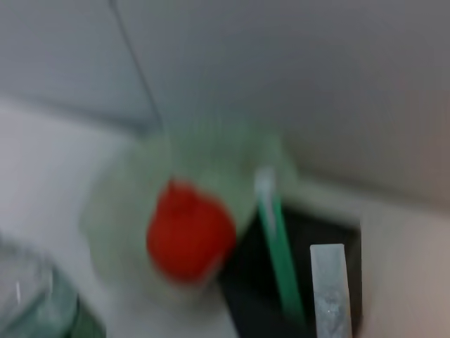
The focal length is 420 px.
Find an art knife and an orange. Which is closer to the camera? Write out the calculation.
Art knife: pixel (280, 252), depth ~ 30.0 cm
Orange: pixel (189, 233), depth ~ 37.2 cm
Depths: 30.0 < 37.2
Closer: art knife
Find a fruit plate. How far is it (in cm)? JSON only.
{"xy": [113, 204], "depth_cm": 44.3}
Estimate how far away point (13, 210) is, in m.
0.542
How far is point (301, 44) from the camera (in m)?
0.384
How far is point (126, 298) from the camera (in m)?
0.409
